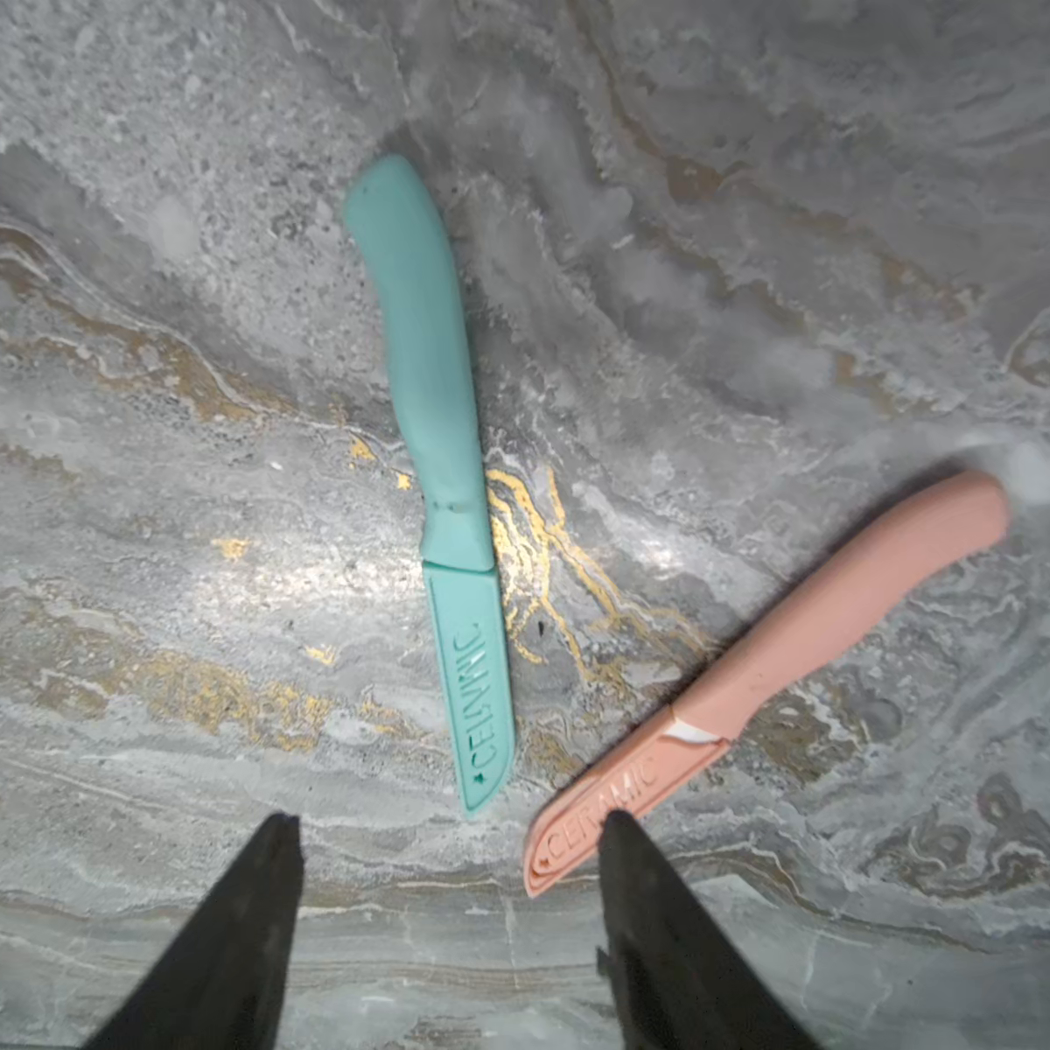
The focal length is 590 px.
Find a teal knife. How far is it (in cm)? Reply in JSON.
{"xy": [393, 220], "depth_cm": 11.8}
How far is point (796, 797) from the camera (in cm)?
18.0
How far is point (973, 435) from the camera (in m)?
0.134
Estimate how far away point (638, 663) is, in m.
0.165
